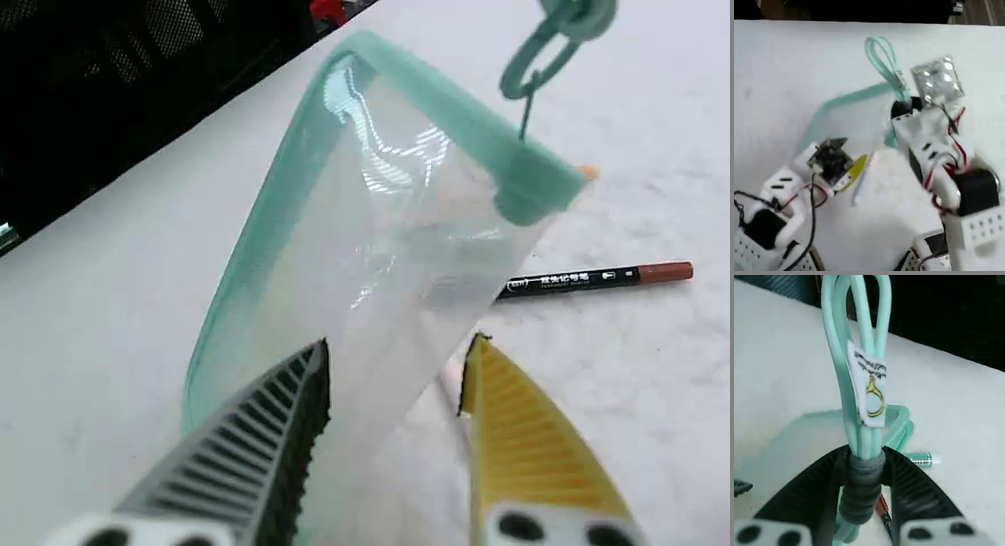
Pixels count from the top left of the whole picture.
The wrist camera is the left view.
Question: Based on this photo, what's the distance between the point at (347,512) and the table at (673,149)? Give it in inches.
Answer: about 11.3 inches

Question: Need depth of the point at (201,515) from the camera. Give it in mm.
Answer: about 81 millimetres

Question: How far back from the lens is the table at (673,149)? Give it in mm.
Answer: about 321 millimetres

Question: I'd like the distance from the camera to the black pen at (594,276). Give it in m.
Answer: about 0.263 metres

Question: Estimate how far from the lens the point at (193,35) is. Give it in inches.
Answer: about 20.8 inches

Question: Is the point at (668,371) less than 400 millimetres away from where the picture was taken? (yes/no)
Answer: yes

